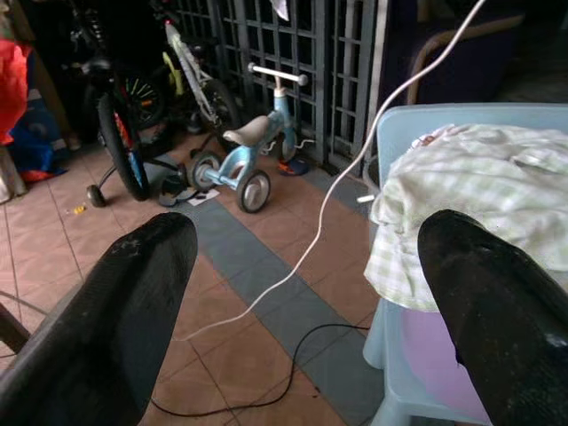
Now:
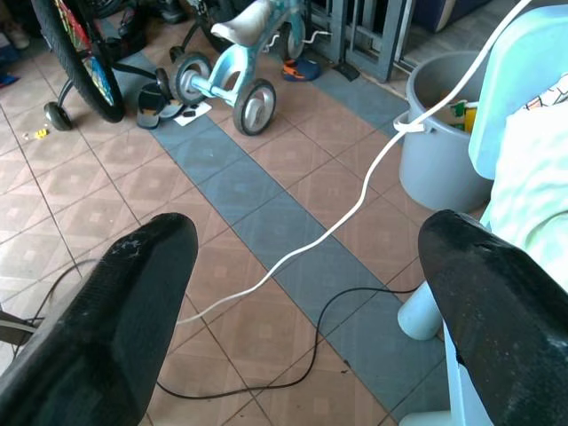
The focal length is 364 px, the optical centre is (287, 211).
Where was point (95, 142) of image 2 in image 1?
[122, 216]
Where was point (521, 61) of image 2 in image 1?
[391, 129]
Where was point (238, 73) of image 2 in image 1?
[242, 166]
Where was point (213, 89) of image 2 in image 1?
[221, 177]
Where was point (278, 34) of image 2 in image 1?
[275, 141]
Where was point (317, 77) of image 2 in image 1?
[305, 173]
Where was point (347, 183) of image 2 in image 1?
[325, 249]
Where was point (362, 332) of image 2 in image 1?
[332, 364]
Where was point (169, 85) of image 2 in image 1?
[187, 175]
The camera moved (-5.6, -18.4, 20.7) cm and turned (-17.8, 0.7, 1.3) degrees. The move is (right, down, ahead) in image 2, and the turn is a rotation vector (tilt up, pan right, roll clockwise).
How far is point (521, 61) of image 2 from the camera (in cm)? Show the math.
In image 1: (391, 129)
Lens distortion: small
Corrected for the turn = (391, 129) rotated by (17.8, -0.7, -1.3) degrees = (396, -6)
Shift in x = 396 − 521 = -125 px
Pixels from centre = 396 − 287 = 109 px
Depth = (focal length × move right − pixels from centre × move ahead) ÷ shift = (364 × (-5.6) − 109 × 20.7) ÷ (-125) = (-2038.4 − 2256.3) ÷ (-125) = -4294.7 ÷ (-125) = 34.4 cm
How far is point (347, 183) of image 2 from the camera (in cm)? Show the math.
In image 1: (325, 249)
Lens distortion: small
Corrected for the turn = (325, 249) rotated by (17.8, -0.7, -1.3) degrees = (321, 134)
Shift in y = 134 − 183 = -49 px
Pixels from centre = 134 − 211 = -77 px
Depth = (focal length × move down − pixels from centre × move ahead) ÷ shift = (364 × (-18.4) − (-77) × 20.7) ÷ (-49) = (-6697.6 − (-1593.9)) ÷ (-49) = -5103.7 ÷ (-49) = 104.2 cm
